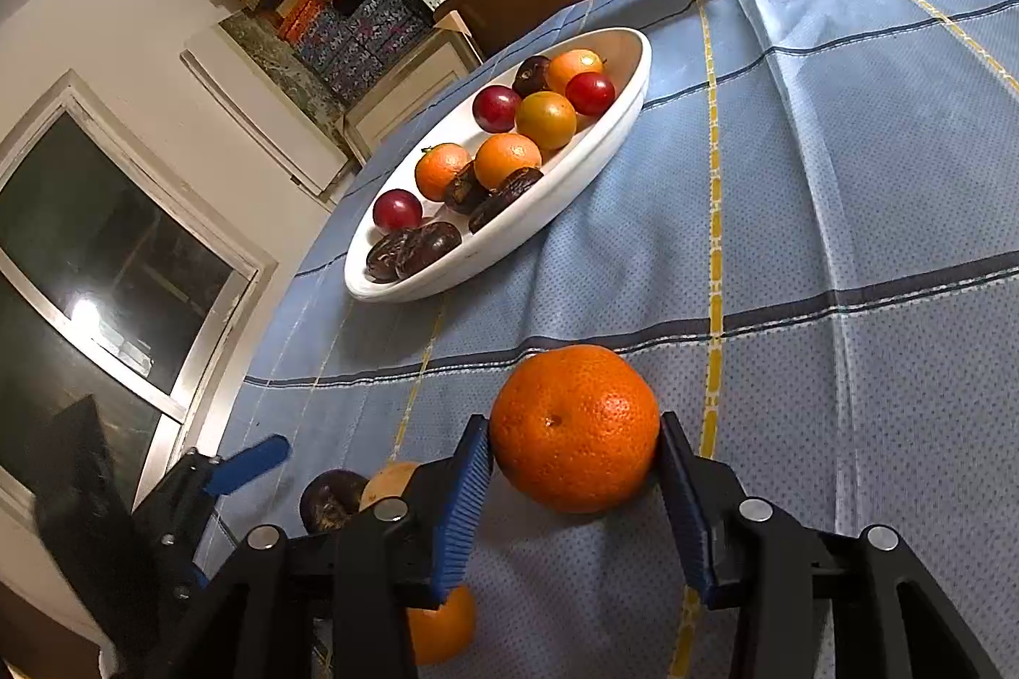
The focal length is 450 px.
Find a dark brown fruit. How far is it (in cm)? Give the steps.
Position in the image: (490, 204)
Opposite edges: (468, 226), (536, 168)
Span in the image = sqrt((536 - 468)**2 + (226 - 168)**2) = 89 px
Physical span ~ 4.3 cm
Depth = focal length * physical span / span in the image = 450 * 4.3 / 89 = 21.7 cm
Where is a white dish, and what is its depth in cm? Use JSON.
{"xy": [626, 51], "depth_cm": 25.2}
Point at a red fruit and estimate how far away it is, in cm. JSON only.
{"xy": [493, 110], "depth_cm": 31.6}
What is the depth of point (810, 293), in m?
0.124
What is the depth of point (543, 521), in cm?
13.3
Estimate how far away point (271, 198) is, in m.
1.219
